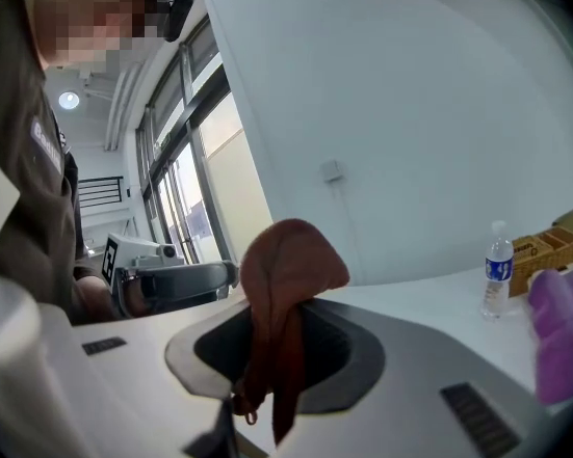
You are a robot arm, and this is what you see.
Q1. I'm wondering how far the spot at pixel (196, 102) is from the spot at pixel (201, 123).
A) 0.40 m
B) 0.26 m
C) 0.63 m
A1. B)

Q2. Say whether the spot at pixel (263, 217) is located less than 0.6 m from the camera that shot this.
A) No
B) Yes
A2. A)

Q3. which is deeper the spot at pixel (201, 123) or the spot at pixel (312, 81)
A) the spot at pixel (312, 81)
B) the spot at pixel (201, 123)
A3. B)

Q4. Which one's further back, the spot at pixel (404, 226) or the spot at pixel (168, 174)?
A) the spot at pixel (168, 174)
B) the spot at pixel (404, 226)
A4. A)

Q5. The spot at pixel (162, 131) or the spot at pixel (196, 102): which one is nearer the camera?
A) the spot at pixel (196, 102)
B) the spot at pixel (162, 131)
A5. A)

Q6. Work out how far the spot at pixel (263, 217) is from the spot at pixel (404, 226).
A) 0.50 m
B) 0.99 m
A6. B)

Q7. Please estimate how far the spot at pixel (162, 131) lies from the spot at pixel (168, 174).
A) 1.04 m
B) 0.62 m
C) 1.73 m
D) 0.37 m
A7. A)

